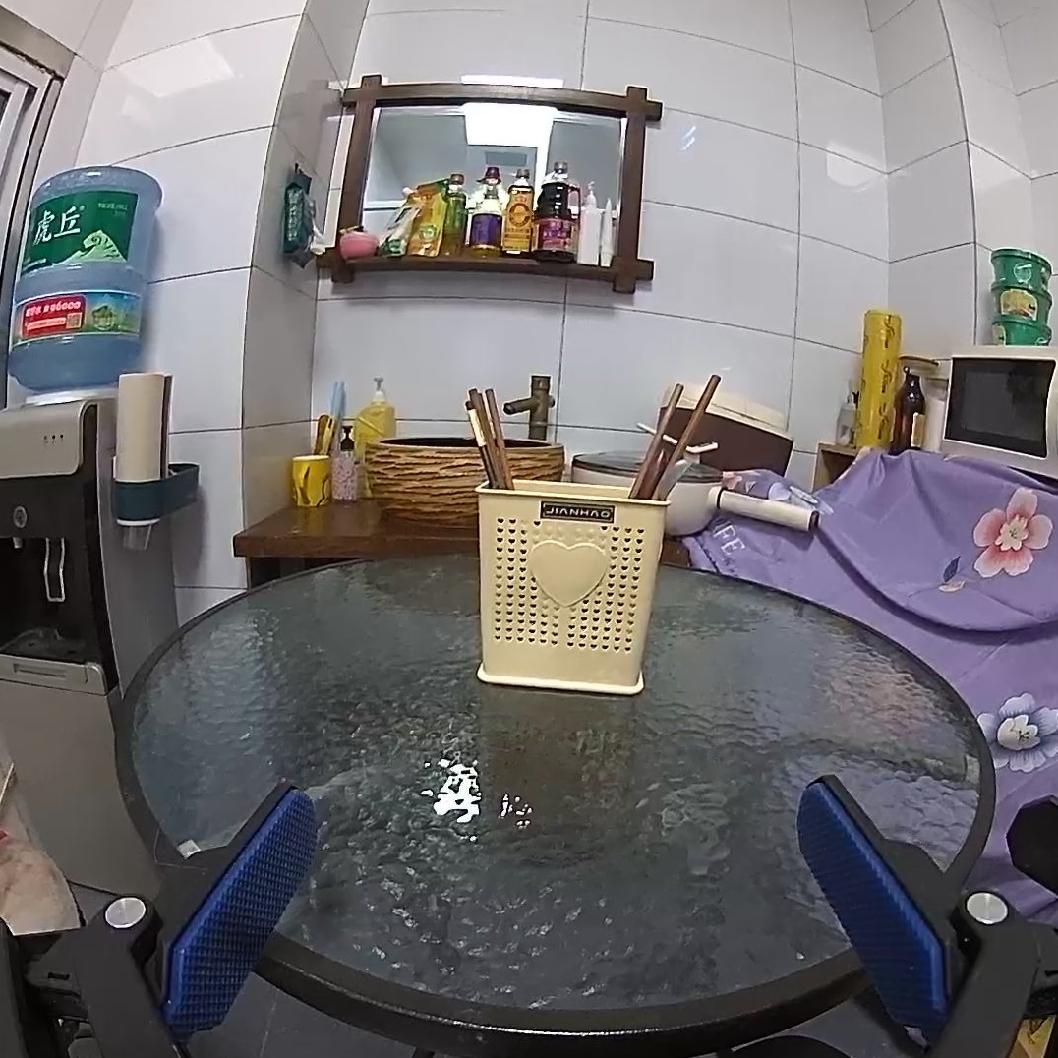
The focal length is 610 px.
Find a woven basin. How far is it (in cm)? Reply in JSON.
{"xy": [420, 480], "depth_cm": 98.5}
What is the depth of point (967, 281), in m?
1.009
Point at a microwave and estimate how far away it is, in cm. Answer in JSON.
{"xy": [1031, 409], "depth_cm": 80.4}
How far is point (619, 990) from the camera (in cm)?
21.5
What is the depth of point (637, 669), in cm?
47.7
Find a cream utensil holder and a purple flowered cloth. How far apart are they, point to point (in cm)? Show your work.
Cream utensil holder: pixel (567, 556), depth: about 44.3 cm
Purple flowered cloth: pixel (1048, 609), depth: about 65.0 cm
Gap in the image plane: about 69.2 cm
Depth gap = 65.0 - 44.3 = 20.7 cm
Straight-line distance = sqrt(gap in the image plane^2 + depth gap^2) = sqrt(69.2^2 + 20.7^2) = 72.2 cm
